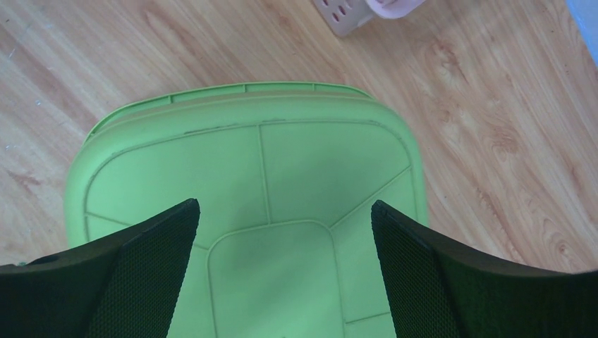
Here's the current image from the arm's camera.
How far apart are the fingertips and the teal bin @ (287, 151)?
50 millimetres.

